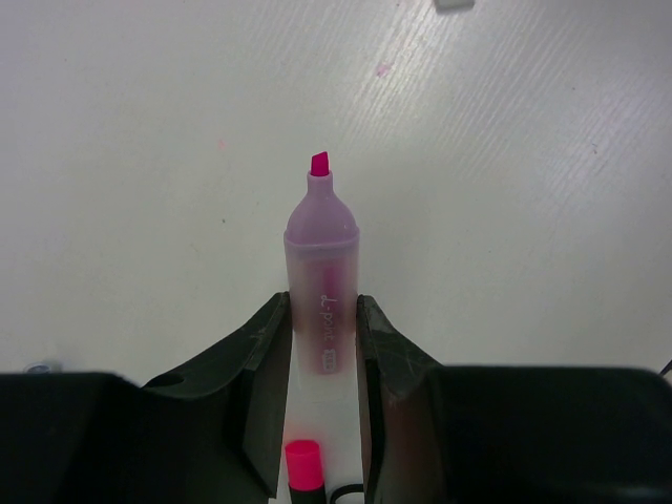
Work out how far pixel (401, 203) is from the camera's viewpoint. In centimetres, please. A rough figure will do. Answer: Approximately 26cm.
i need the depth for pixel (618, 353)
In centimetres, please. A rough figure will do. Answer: Approximately 27cm.
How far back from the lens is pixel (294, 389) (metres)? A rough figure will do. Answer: Approximately 0.30m.
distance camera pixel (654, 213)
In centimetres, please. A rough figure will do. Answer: Approximately 25cm.
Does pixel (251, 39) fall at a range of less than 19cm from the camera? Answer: No.
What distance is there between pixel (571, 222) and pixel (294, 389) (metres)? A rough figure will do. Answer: Approximately 0.22m.
